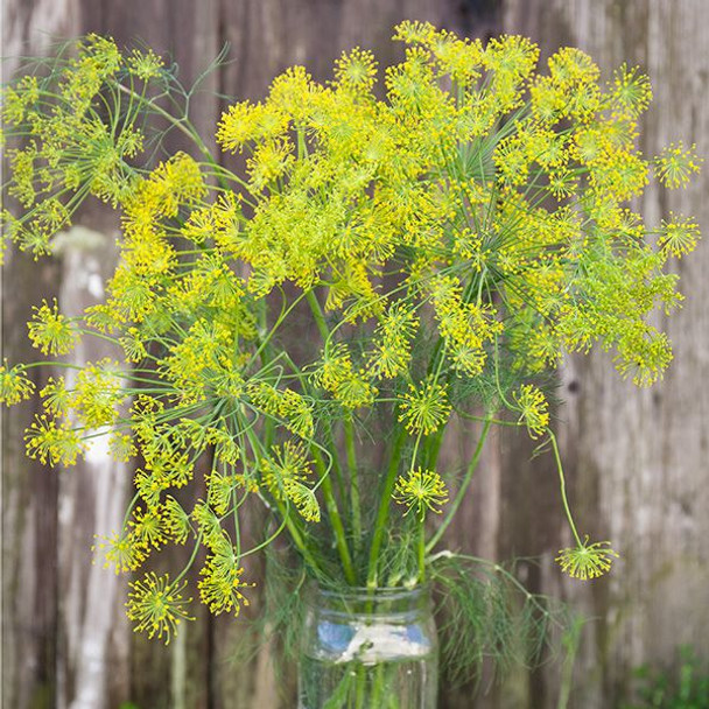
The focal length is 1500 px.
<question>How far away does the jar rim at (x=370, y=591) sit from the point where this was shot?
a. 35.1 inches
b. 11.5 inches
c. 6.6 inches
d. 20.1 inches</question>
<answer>a. 35.1 inches</answer>
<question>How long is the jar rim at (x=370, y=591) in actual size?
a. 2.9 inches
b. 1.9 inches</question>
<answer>a. 2.9 inches</answer>
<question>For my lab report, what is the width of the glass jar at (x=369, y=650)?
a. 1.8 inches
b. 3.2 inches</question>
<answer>b. 3.2 inches</answer>
